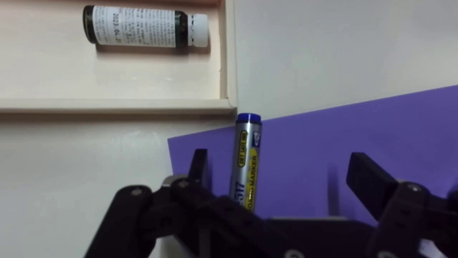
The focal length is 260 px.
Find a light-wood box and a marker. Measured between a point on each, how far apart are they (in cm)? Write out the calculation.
Light-wood box: at (67, 75), depth ≈ 17.8 cm
Marker: at (248, 124), depth ≈ 17.7 cm
Difference across the image ≈ 12.7 cm
Depth difference = 17.8 - 17.7 = 0.1 cm
Total distance = √(difference across the image² + depth difference²) = √(12.7² + 0.1²) = 12.7 cm
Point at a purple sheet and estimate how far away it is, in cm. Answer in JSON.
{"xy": [399, 127], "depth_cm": 21.8}
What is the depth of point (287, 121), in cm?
20.2
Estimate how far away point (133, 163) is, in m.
0.179
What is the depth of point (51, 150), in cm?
17.2
